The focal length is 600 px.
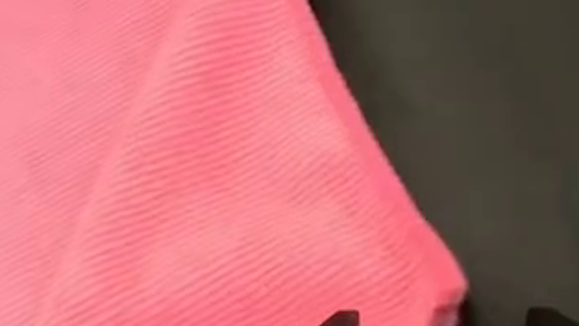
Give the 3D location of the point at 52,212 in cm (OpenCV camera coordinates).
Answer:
(-6.0, 1.3, 16.5)

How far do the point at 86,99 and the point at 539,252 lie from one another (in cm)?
12.6

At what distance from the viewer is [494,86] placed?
0.138 metres

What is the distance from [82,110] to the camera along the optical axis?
0.575 ft

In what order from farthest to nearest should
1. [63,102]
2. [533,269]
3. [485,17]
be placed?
[63,102]
[485,17]
[533,269]

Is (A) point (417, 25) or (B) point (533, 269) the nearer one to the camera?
(B) point (533, 269)

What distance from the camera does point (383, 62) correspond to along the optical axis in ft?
0.496

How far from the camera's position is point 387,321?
12.0 centimetres

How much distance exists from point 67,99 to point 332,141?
0.081 meters

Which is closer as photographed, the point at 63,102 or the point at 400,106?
the point at 400,106

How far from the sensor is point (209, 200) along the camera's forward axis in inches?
5.70

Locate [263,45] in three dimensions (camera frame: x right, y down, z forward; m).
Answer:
(-0.005, -0.028, 0.152)

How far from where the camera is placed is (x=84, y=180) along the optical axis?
0.543 ft

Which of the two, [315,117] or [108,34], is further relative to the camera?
[108,34]

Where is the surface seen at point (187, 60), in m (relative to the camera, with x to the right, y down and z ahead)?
(-0.023, -0.024, 0.153)

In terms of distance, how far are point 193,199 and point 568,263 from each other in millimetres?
86

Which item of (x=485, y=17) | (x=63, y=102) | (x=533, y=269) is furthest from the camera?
(x=63, y=102)

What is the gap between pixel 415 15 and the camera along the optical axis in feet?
0.503

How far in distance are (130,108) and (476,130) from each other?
0.091 meters

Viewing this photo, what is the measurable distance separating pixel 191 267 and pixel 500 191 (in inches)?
2.82

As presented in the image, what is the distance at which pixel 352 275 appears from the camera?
12.6 cm

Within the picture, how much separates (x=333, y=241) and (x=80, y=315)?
6.1 centimetres

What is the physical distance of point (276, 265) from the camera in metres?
0.133
